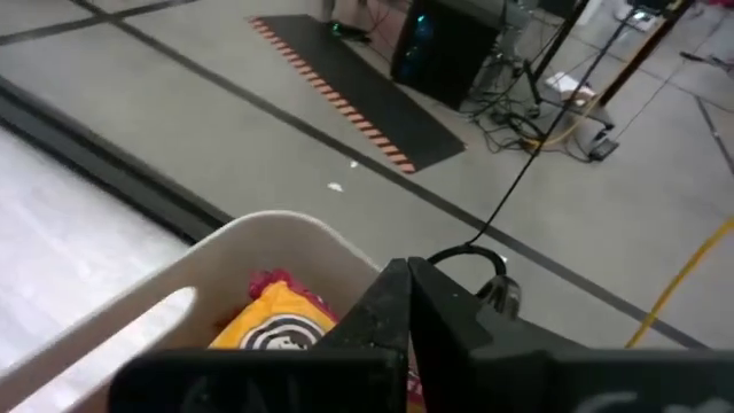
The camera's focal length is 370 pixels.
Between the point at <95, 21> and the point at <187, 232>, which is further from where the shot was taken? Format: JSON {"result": "point at <95, 21>"}
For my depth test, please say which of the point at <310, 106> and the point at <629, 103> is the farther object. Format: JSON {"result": "point at <629, 103>"}
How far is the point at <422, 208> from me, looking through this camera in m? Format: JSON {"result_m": 1.48}
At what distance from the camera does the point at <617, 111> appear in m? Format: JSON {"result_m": 2.56}
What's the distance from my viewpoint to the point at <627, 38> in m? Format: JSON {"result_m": 2.84}
